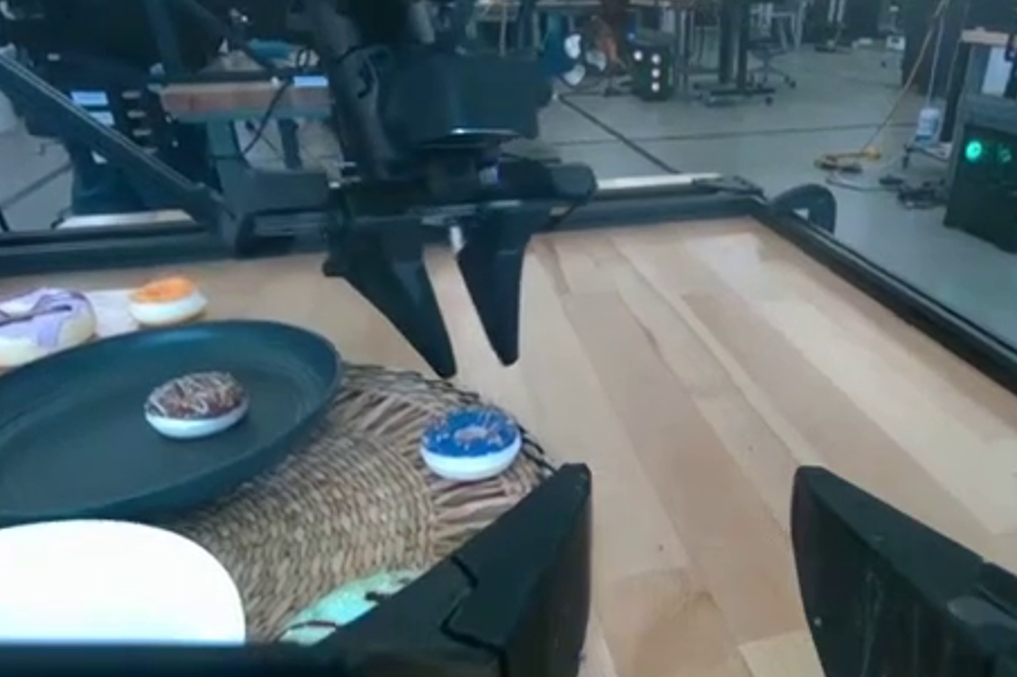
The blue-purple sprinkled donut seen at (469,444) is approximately 50 millimeters in width.
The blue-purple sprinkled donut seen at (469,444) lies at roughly 366 millimeters from the camera.
